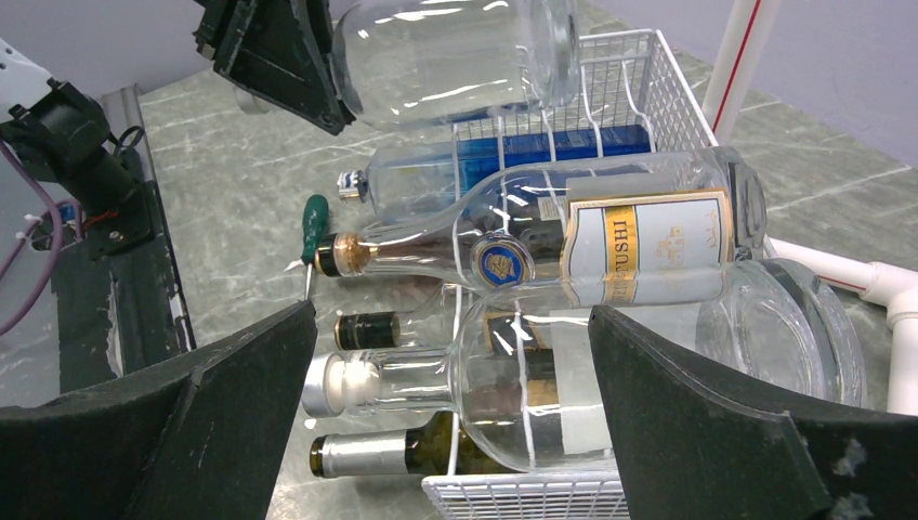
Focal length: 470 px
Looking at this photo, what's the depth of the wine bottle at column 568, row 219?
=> 24.7 cm.
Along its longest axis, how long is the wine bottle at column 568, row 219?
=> 25.6 cm.
